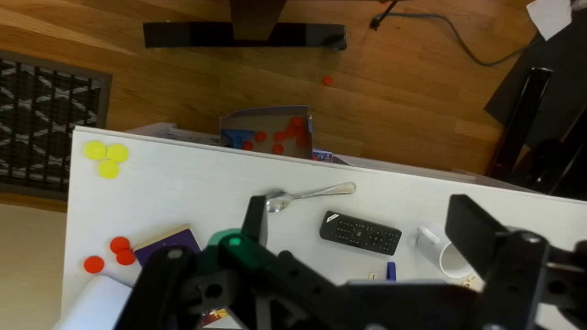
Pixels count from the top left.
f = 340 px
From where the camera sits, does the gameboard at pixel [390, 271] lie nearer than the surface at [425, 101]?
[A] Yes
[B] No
[A]

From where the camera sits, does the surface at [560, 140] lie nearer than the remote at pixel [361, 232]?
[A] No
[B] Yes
[A]

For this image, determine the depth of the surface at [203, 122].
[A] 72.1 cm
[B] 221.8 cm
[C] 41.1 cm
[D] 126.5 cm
[D]

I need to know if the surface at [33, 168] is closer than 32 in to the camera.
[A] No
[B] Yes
[A]

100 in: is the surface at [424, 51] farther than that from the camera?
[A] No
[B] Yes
[A]

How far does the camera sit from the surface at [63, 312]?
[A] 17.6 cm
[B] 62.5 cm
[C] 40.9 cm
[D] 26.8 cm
[B]

